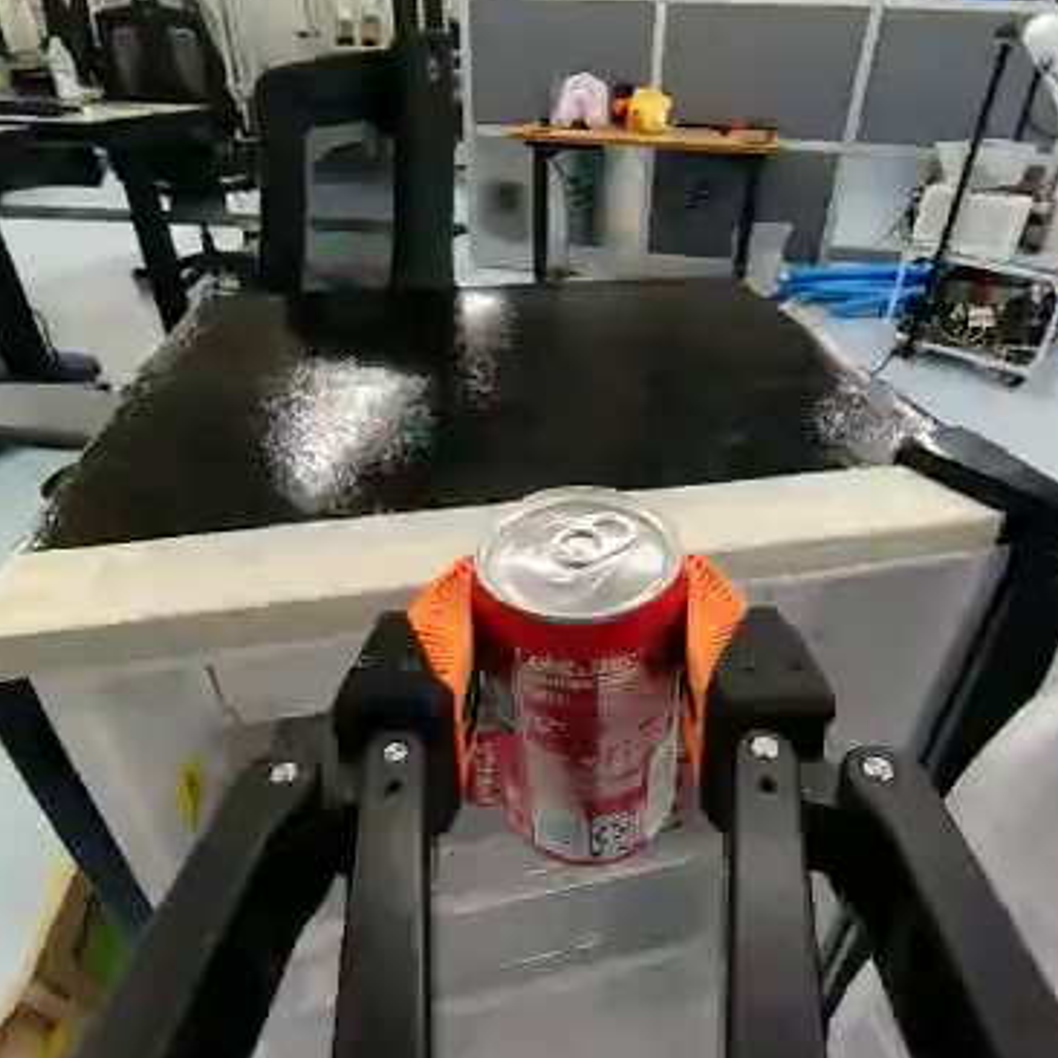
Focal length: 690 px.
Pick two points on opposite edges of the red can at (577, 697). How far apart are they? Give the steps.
Real size: about 11.1 cm
Opposite edges: (575, 860), (580, 490)
Apparent size = sqrt((580 - 575)^2 + (860 - 490)^2) = 370 px
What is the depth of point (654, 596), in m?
0.17
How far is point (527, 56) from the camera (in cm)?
296.2
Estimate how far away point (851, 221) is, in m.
3.18
